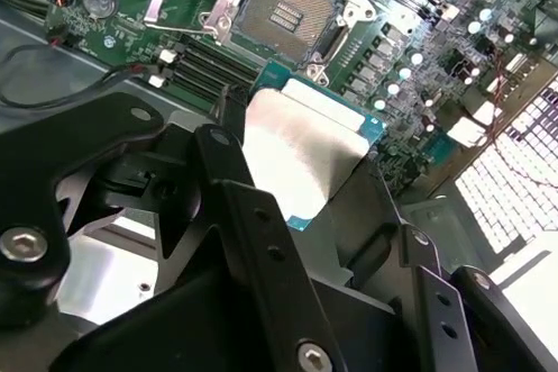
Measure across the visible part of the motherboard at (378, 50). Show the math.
Actual size ≈ 31.6 cm
Edges: (81, 50), (539, 50)
Size in the image = 539 - 81 = 458 px
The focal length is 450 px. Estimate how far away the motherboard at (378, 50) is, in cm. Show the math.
Depth = focal length * actual size / size in the image = 450 * 31.6 / 458 = 31.0 cm
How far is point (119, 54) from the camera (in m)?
0.315
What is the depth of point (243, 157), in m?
0.110
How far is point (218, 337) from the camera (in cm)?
6.9
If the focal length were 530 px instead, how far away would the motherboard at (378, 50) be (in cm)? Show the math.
Depth = focal length * actual size / size in the image = 530 * 31.6 / 458 = 36.6 cm
